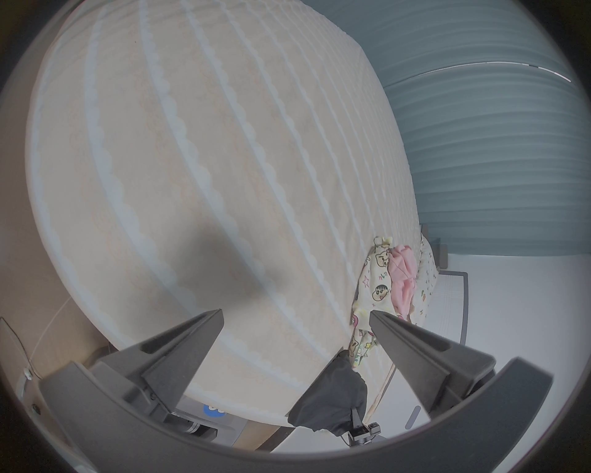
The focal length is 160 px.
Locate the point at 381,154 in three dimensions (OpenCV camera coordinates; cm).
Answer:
(30.3, -28.6, 47.6)

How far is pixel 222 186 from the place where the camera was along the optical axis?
14.9 centimetres

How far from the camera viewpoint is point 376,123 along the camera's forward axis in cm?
47.9

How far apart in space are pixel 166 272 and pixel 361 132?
1.658 feet

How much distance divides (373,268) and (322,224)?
0.626 feet

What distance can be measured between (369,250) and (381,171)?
0.898ft

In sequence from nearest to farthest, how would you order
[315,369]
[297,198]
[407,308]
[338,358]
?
[297,198]
[315,369]
[338,358]
[407,308]

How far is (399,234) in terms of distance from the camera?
582 millimetres

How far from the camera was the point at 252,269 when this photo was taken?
17.3 cm

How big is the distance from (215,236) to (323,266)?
174 mm

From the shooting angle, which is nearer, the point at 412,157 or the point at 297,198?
the point at 297,198

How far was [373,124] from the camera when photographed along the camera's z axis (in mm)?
452

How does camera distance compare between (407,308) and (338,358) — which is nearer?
(338,358)

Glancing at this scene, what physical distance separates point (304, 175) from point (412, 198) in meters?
1.043

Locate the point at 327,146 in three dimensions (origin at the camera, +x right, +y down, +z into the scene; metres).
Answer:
(0.060, -0.165, 0.265)

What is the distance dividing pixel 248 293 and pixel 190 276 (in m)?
0.066

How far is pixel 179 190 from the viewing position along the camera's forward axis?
12.2 centimetres

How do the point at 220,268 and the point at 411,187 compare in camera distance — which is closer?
the point at 220,268

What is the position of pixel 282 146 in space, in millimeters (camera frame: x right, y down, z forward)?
(-16, -122, 199)

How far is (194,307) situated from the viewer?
5.07 inches

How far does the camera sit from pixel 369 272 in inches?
13.72

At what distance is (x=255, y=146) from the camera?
0.173 meters

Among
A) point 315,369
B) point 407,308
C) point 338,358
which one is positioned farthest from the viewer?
point 407,308
